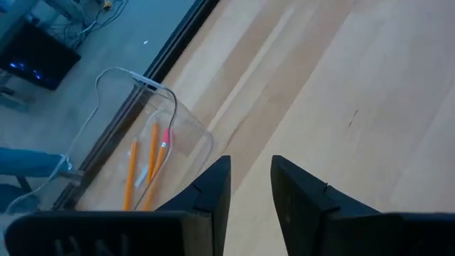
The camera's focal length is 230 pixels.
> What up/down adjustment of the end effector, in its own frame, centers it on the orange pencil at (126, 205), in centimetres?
down by 17.6 cm
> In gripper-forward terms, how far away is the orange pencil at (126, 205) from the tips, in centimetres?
19.6 cm
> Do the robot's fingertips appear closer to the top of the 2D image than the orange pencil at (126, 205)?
yes
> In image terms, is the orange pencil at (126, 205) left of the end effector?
yes
